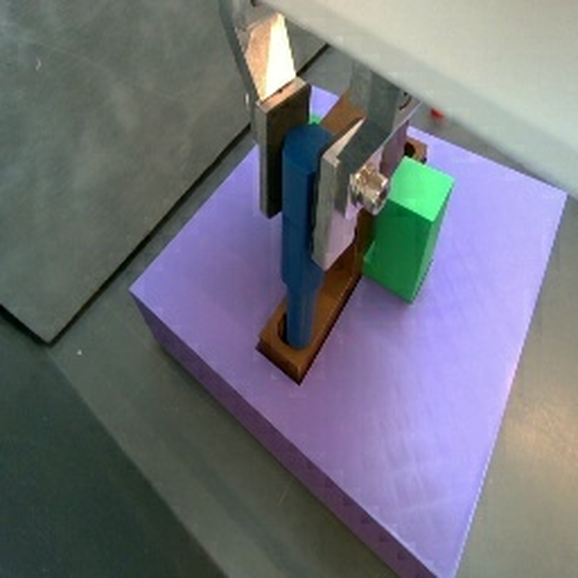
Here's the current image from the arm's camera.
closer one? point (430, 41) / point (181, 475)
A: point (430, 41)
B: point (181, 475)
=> A
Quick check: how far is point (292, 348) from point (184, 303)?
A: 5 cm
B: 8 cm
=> B
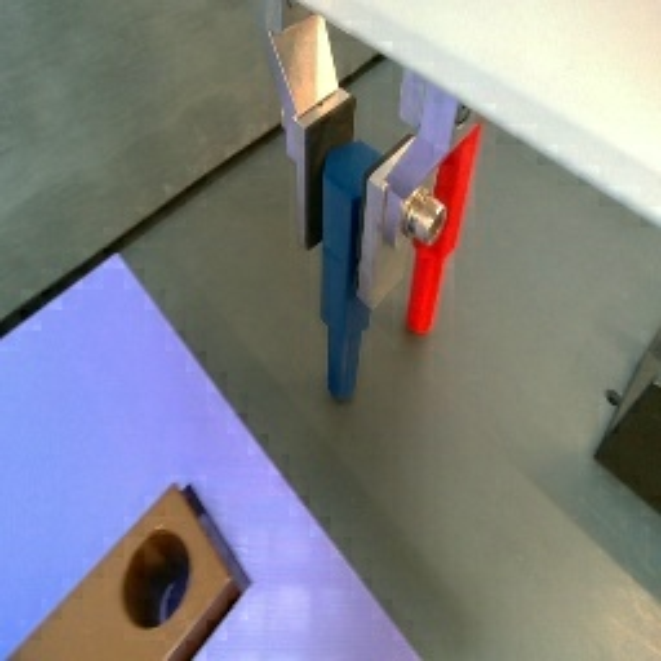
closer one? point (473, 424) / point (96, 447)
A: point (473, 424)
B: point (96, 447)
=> B
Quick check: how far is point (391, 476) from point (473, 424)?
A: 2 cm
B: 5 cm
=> B
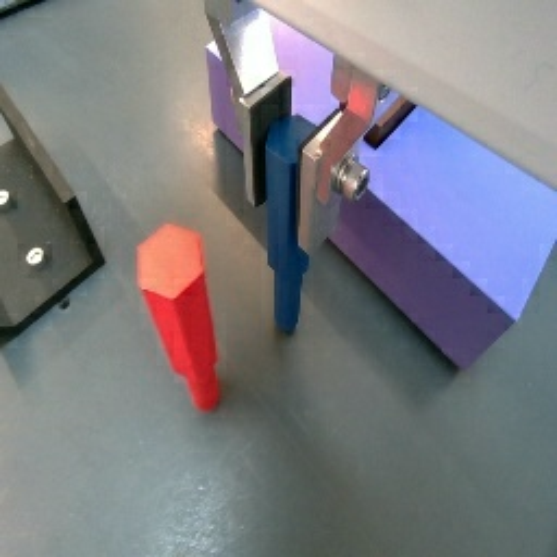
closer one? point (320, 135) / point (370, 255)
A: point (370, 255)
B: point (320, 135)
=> B
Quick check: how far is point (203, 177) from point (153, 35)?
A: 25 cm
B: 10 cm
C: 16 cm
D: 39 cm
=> C
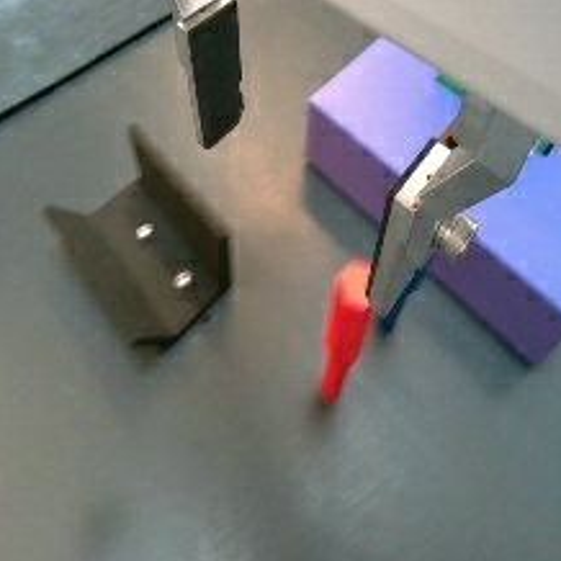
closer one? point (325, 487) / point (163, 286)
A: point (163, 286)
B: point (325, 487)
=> B
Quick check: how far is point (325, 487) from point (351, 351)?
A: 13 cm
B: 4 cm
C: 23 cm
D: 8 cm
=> D
